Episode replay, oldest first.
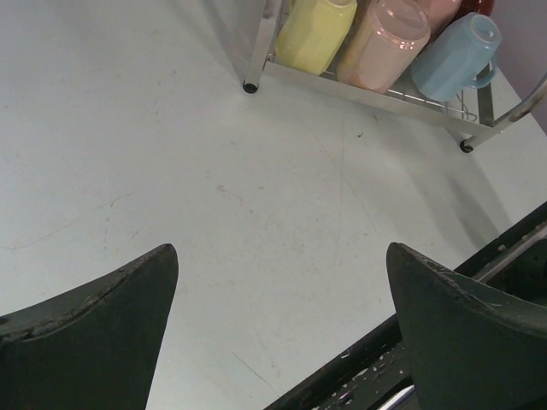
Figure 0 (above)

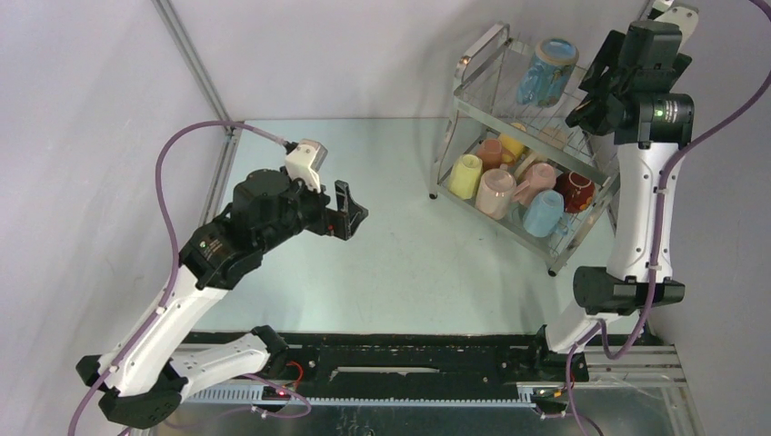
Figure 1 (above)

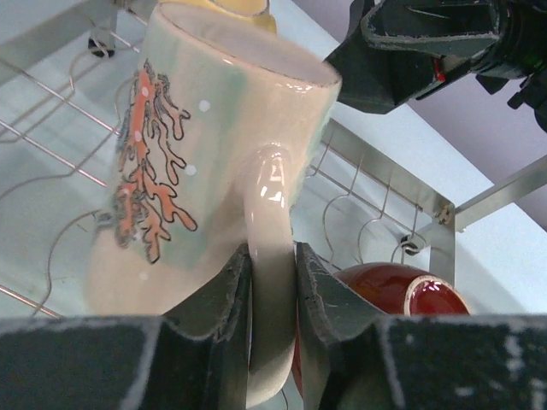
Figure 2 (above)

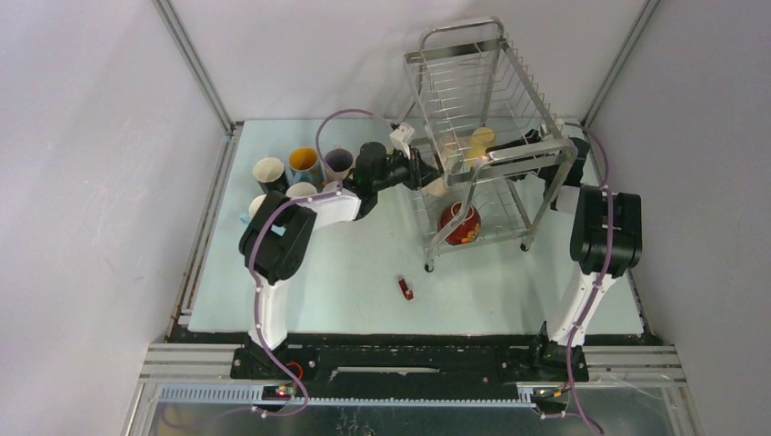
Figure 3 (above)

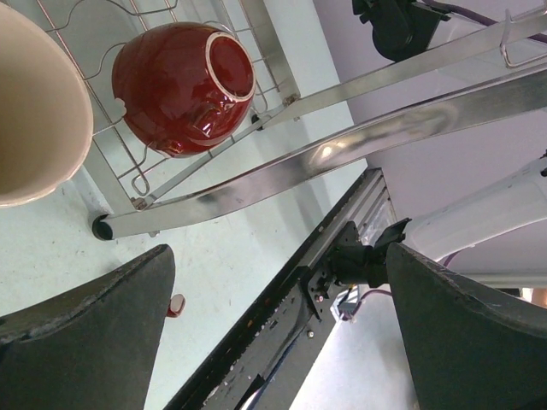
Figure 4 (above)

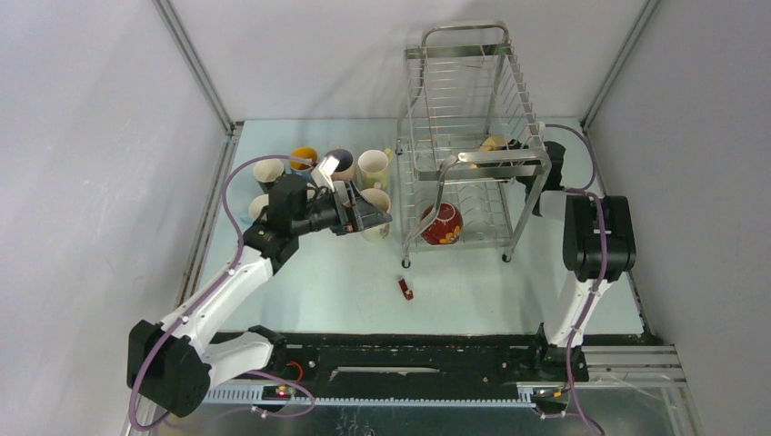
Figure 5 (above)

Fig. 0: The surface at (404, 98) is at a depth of 56.8 cm.
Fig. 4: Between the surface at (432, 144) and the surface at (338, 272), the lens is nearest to the surface at (338, 272).
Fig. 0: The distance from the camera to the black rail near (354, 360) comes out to 47.8 cm.
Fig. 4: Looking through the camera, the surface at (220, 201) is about 24.5 cm away.
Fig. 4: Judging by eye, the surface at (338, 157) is 21.6 cm from the camera.
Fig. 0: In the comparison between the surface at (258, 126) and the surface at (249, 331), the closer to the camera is the surface at (249, 331).
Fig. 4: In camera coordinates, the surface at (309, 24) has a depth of 67.2 cm.
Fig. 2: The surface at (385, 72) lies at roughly 27.8 cm from the camera.
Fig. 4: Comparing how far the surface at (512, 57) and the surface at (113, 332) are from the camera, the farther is the surface at (512, 57).
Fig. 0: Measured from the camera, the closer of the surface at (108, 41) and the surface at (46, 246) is the surface at (46, 246).
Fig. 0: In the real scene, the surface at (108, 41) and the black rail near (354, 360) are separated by 55.7 cm, point to point.
